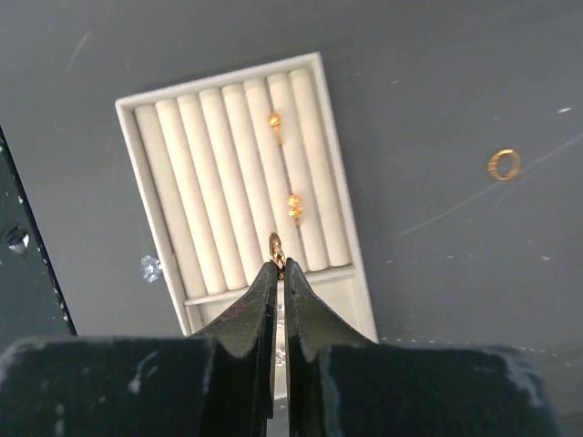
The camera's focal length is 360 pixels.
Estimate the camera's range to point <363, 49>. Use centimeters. 25.0 cm.
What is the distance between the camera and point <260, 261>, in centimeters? 25.9 cm.
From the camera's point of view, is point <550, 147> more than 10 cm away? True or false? True.
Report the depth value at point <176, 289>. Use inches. 9.9 in.
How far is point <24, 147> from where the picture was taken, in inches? 10.0 in.
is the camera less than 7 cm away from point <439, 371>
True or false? True.
